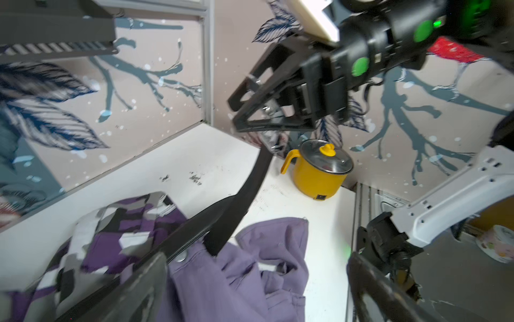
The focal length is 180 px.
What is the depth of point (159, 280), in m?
0.09
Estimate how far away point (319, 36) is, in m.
0.16
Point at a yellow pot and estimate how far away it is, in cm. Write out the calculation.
Pixel: (324, 165)
Edge pixels: (291, 150), (341, 184)
Size in the image = √((341 - 291)² + (184 - 150)²) = 60 px
Real size ≈ 17.9 cm
Depth = focal length · real size / size in the image = 180 · 17.9 / 60 = 53.7 cm
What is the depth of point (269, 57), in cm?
18.8
